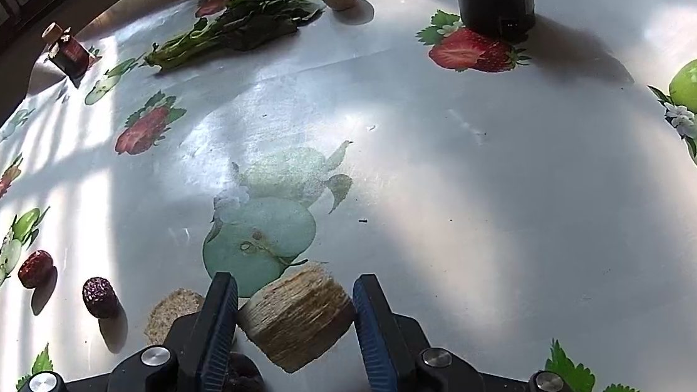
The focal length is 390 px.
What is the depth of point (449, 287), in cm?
13.5
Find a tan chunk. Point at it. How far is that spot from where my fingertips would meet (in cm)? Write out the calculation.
Where the fingertips would meet: at (294, 289), depth ≈ 12.9 cm
Tan chunk: at (298, 325), depth ≈ 10.8 cm
Forward = object depth - fingertip depth = 10.8 - 12.9 = -2.1 cm
Right of the fingertips ≈ 0.1 cm
Down from the fingertips ≈ 0.5 cm
Total distance = √(forward² + right² + down²) = √((-2.1)² + 0.1² + 0.5²) = 2.2 cm
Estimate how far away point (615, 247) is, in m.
0.11
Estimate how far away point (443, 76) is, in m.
0.21
